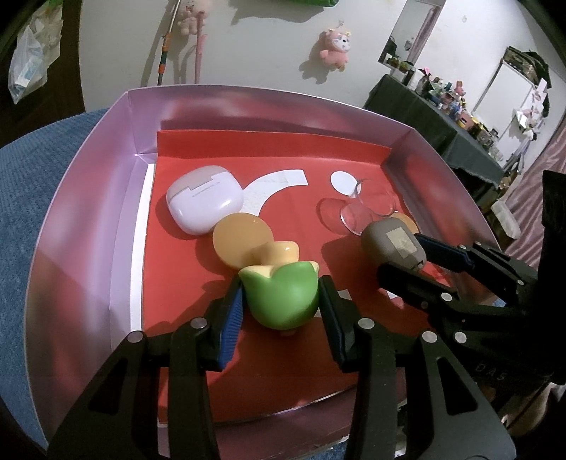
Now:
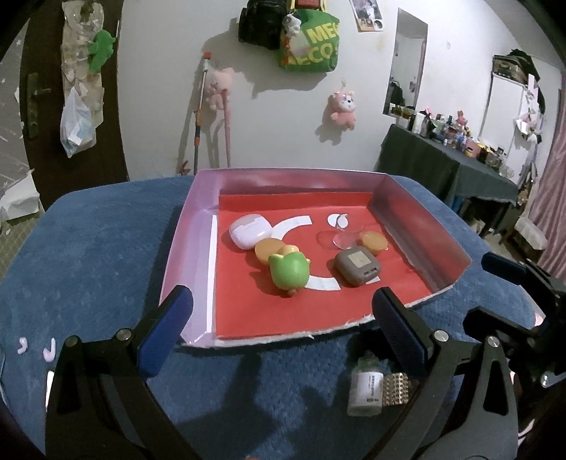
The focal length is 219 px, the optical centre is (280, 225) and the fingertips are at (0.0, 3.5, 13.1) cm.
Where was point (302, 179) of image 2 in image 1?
[293, 113]
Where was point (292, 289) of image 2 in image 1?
[291, 330]
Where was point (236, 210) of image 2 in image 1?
[186, 156]
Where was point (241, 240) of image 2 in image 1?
[186, 218]
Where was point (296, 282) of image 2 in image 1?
[297, 318]
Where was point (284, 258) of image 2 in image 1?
[274, 278]
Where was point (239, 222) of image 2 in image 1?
[185, 182]
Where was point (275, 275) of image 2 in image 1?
[255, 305]
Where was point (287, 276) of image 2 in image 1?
[280, 310]
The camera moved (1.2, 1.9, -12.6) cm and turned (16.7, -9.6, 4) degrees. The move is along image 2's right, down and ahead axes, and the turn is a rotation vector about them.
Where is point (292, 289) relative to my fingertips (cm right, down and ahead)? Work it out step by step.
In image 1: (291, 330)
Lens distortion: small
With the camera's turn undone = (291, 330) rotated by (-16.7, 9.6, -4) degrees = (347, 427)
Shift in y = 427 - 289 = 138 px
Pixels from centre = 427 - 225 = 202 px
Depth = (focal length · move down - pixels from centre · move ahead) / shift = (219 · 1.9 - 202 · (-12.6)) / 138 = (416.1 - (-2545.2)) / 138 = 2961.3 / 138 = 21.5 cm
Right of the camera = (x - centre x) · depth / focal length = (292 - 280) · 21.5 / 219 = 1.2 cm
Down from the camera = (y - centre y) · depth / focal length = (289 - 225) · 21.5 / 219 = 6.3 cm
Offset = (right, down, depth) - fingertips = (1.2, 6.3, 21.5) - (0.0, 3.5, 13.1) = (1.2, 2.8, 8.4) cm
Between the fingers? no
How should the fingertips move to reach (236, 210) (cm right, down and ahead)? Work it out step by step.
In image 1: (186, 156)
Lens distortion: too large to triangulate
Depth ≈ 32.4 cm
Right of the camera = (x - centre x) · depth / focal length = (236 - 280) · 32.4 / 219 = -6.5 cm
Down from the camera = (y - centre y) · depth / focal length = (210 - 225) · 32.4 / 219 = -2.2 cm
Offset = (right, down, depth) - fingertips = (-6.5, -2.2, 32.4) - (0.0, 3.5, 13.1) = (-6.5, -5.7, 19.3) cm
Between the fingers? no
